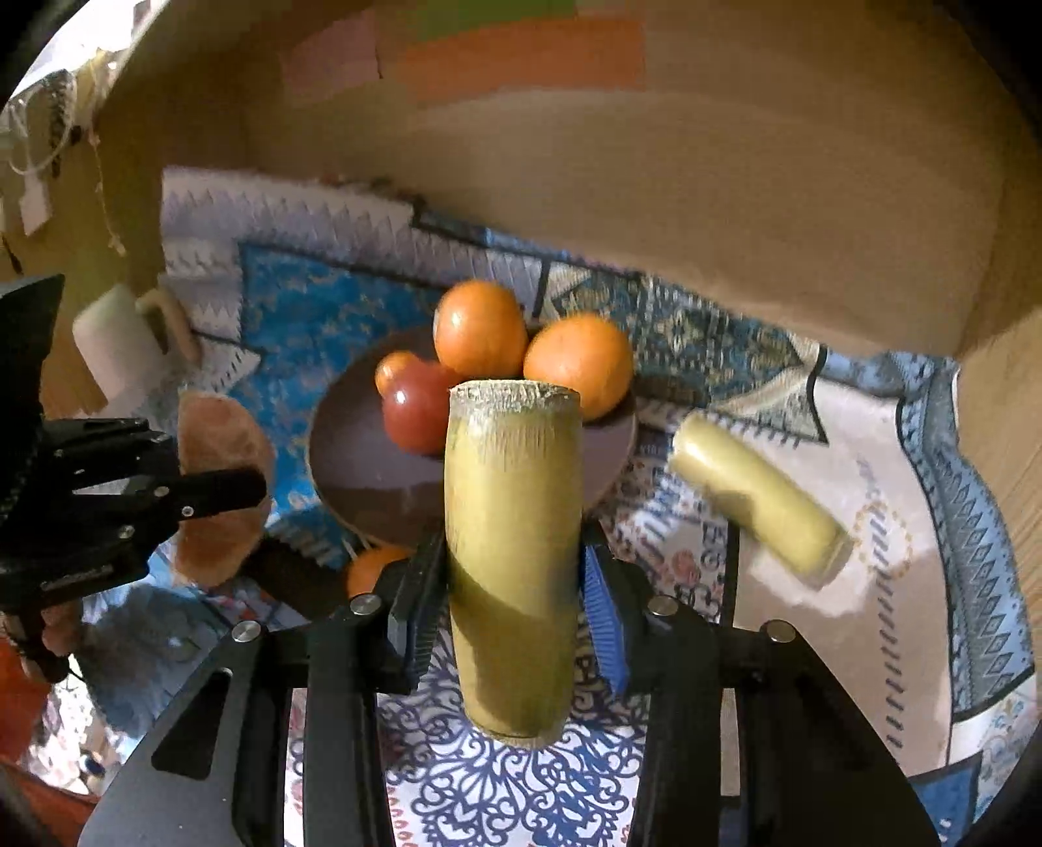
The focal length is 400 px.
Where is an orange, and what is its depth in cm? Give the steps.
Location: (584, 354)
Opposite edges: (541, 330), (626, 392)
Apparent size = sqrt((626 - 541)^2 + (392 - 330)^2) = 105 px
Actual size: about 5.8 cm
Distance from the camera = focal length * actual size / apparent size = 400 * 5.8 / 105 = 22.1 cm
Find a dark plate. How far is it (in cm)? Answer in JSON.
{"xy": [385, 492], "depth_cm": 20.6}
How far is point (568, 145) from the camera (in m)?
0.252
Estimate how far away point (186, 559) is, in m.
0.134
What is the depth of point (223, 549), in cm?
14.9
